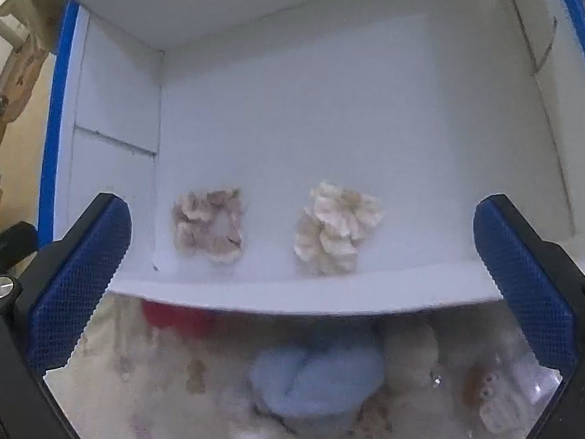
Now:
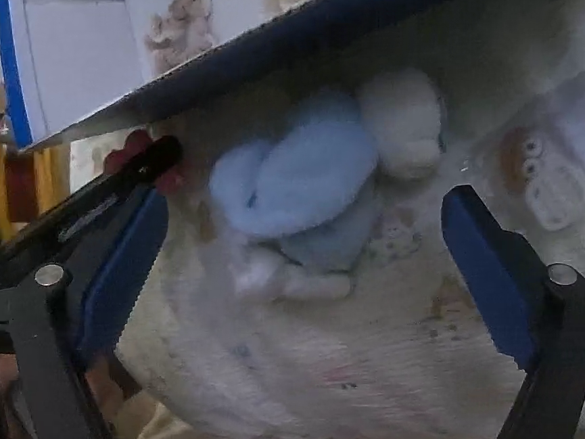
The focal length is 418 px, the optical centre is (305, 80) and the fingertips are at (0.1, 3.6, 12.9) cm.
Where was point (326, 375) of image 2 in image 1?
out of view
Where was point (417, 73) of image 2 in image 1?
[428, 326]
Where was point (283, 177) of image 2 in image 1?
[319, 380]
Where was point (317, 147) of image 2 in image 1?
[349, 364]
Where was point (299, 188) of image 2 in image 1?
[329, 389]
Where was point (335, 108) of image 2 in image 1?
[366, 340]
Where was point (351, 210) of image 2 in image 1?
[348, 404]
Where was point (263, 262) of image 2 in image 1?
[268, 428]
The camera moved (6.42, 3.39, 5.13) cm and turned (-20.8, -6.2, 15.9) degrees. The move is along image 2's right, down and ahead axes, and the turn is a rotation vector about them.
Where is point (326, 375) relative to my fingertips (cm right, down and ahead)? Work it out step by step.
Same point in image 1: out of view, so can't triangulate
Depth by eye ≈ 18.2 cm
Right of the camera ≈ 1.2 cm
Down from the camera ≈ 15.7 cm
Offset = (right, down, depth) - fingertips = (1.2, 15.7, 18.2) - (0.1, 3.6, 12.9) = (1.1, 12.1, 5.3) cm
Is that point where the fingertips would close? no
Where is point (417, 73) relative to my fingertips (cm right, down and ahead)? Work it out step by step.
Same point in image 1: (428, 326)
Lens distortion: too large to triangulate
Depth by eye ≈ 14.5 cm
Right of the camera = (x - centre x) · depth / focal length = (417 - 305) · 14.5 / 418 = 3.9 cm
Down from the camera = (y - centre y) · depth / focal length = (73 - 80) · 14.5 / 418 = -0.2 cm
Offset = (right, down, depth) - fingertips = (3.9, -0.2, 14.5) - (0.1, 3.6, 12.9) = (3.8, -3.8, 1.6) cm
Is that point where the fingertips would close? no
